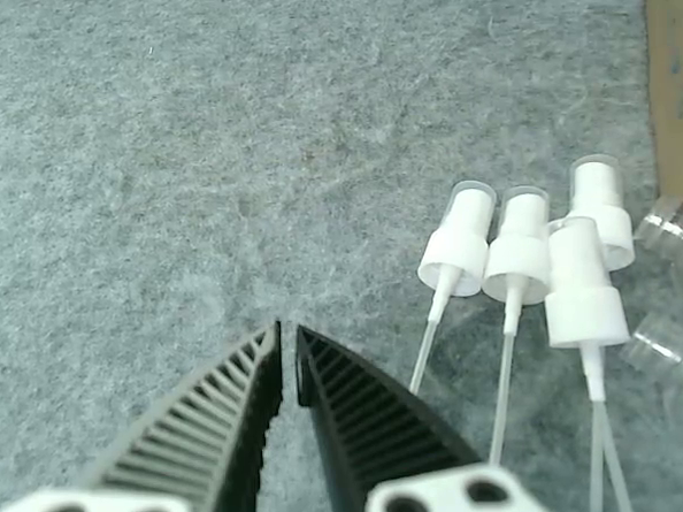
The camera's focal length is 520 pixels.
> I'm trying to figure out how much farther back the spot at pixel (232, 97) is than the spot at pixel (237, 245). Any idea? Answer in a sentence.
Along the optical axis, the spot at pixel (232, 97) lies beyond the spot at pixel (237, 245) by 4.2 cm.
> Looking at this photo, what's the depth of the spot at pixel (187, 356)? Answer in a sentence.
The photo places the spot at pixel (187, 356) at a depth of 21.1 cm.
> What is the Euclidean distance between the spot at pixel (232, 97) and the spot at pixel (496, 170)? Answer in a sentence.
As the crow flies, the spot at pixel (232, 97) to the spot at pixel (496, 170) is 14.1 cm.
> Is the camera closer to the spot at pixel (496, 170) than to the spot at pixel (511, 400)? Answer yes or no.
no
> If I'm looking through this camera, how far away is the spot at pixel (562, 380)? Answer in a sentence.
The photo places the spot at pixel (562, 380) at a depth of 18.7 cm.
